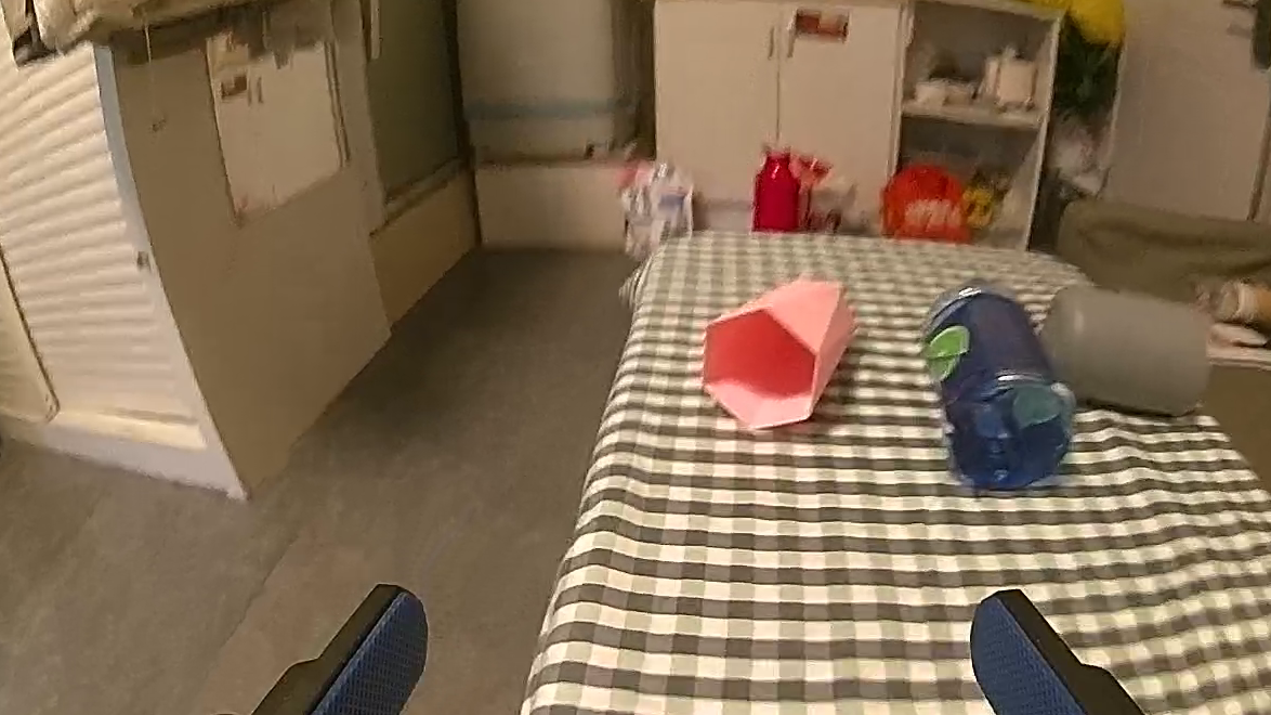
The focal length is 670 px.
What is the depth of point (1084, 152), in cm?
184.8
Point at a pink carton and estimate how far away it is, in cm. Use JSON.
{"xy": [772, 353], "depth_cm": 36.2}
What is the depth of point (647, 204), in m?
1.832
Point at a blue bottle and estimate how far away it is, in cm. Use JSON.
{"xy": [1006, 402], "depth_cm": 28.0}
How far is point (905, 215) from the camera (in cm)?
172.0
